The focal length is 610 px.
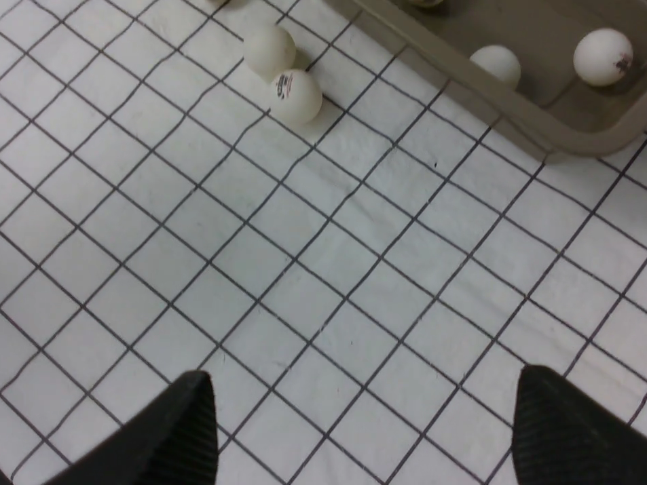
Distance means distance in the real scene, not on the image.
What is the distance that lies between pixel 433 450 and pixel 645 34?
35.3 centimetres

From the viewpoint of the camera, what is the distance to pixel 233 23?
1.667ft

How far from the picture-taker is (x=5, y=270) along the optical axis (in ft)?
1.496

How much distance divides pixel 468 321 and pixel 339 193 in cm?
13.1

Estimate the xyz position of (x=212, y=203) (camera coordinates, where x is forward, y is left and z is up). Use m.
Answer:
(0.459, 0.082, 0.029)

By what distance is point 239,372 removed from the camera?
1.372 feet

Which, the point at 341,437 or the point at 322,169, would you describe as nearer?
the point at 341,437

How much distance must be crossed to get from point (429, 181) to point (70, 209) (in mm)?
266

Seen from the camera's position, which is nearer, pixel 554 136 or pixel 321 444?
pixel 554 136

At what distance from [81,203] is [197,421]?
402 mm

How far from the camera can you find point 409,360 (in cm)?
41.0

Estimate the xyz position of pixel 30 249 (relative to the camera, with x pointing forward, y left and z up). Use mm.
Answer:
(460, 214, -5)

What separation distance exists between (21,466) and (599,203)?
0.434 meters

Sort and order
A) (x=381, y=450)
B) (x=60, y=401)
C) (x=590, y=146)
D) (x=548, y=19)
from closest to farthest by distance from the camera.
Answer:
(x=590, y=146)
(x=381, y=450)
(x=60, y=401)
(x=548, y=19)

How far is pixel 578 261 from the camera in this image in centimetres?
42.2

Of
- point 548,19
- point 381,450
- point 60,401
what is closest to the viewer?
point 381,450

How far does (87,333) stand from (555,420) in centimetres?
39.7

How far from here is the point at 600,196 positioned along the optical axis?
0.436 meters

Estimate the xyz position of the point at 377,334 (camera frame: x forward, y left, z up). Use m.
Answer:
(0.418, -0.037, -0.063)

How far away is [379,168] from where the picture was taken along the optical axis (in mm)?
457

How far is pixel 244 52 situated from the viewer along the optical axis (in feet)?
1.545

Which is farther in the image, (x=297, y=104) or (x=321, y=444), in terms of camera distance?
(x=297, y=104)

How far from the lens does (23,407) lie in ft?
1.392
